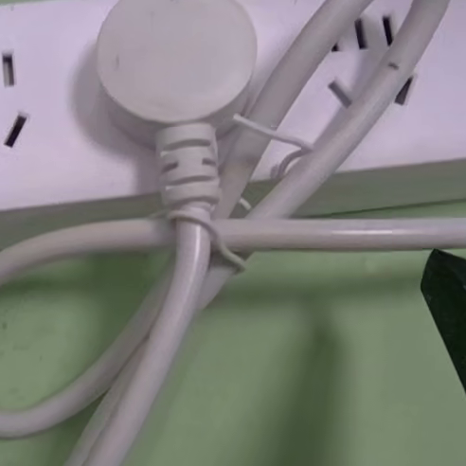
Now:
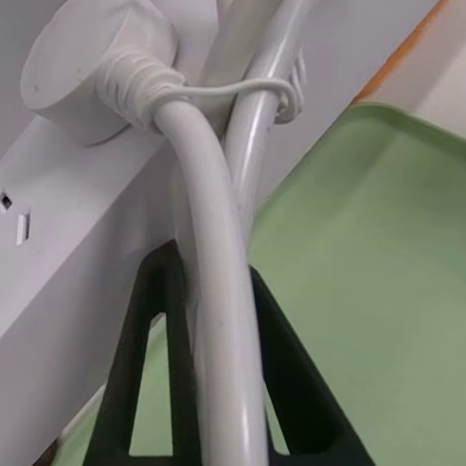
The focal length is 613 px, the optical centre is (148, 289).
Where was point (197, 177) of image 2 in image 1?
moved
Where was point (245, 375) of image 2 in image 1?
moved
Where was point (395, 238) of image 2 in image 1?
out of view
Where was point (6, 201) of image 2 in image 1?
moved
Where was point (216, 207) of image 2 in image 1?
moved
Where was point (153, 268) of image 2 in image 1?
on the gripper
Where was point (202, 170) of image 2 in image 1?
moved
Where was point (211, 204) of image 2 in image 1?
moved
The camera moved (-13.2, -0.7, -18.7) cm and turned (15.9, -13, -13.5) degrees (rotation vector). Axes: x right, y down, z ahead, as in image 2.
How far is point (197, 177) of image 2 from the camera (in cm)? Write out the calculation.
In image 1: it moved, so can't triangulate
Estimated depth ≈ 10.8 cm
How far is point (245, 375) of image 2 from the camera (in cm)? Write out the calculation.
In image 1: it moved, so can't triangulate
Estimated depth ≈ 9.0 cm
